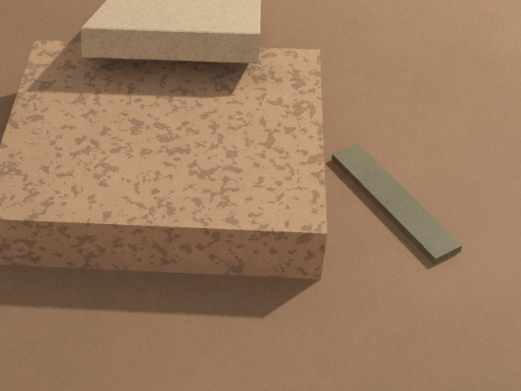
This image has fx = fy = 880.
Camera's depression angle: 46°
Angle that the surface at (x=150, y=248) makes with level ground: 90°
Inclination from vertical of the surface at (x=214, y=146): 90°
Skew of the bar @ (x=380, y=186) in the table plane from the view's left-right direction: 58°
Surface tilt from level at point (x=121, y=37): 67°
